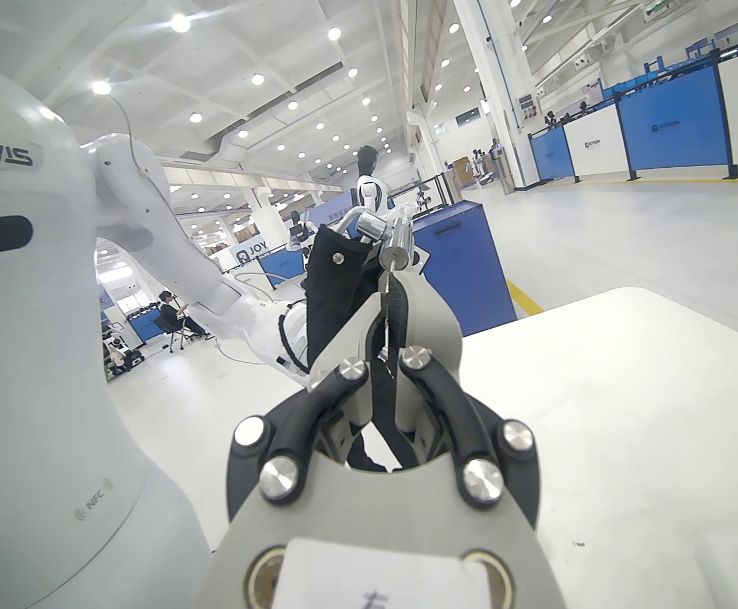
Note to self: check how much farther the spot at pixel (584,304) is from the camera than the spot at pixel (560,459). The depth of the spot at pixel (584,304) minus the depth of the spot at pixel (560,459) comes out to 30.4 cm.
Estimate the camera's range to the spot at pixel (595,284). The spot at pixel (595,284) has a depth from the camera of 175.7 cm.
The spot at pixel (260,135) and the spot at pixel (340,281): which is further from the camera? Of the spot at pixel (260,135) and the spot at pixel (340,281), the one sitting further away is the spot at pixel (260,135).
depth from camera for the spot at pixel (367,253) The image puts the spot at pixel (367,253) at a depth of 18.4 cm.
Is the camera more than 20 cm away from the spot at pixel (583,507)? Yes or no? yes
Distance between the spot at pixel (583,507) and the spot at pixel (584,304) please In the real scene, the spot at pixel (583,507) and the spot at pixel (584,304) are separated by 51.0 cm, point to point.
